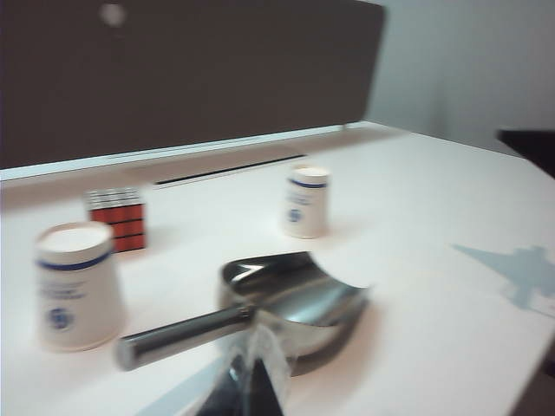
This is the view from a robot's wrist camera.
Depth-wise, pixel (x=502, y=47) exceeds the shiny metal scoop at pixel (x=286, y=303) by 644 mm.
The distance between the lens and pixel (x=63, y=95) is 621 mm.
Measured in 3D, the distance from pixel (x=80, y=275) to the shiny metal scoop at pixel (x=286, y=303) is 182 mm.
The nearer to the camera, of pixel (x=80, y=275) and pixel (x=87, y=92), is pixel (x=80, y=275).
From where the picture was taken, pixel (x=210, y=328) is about 266 mm away.
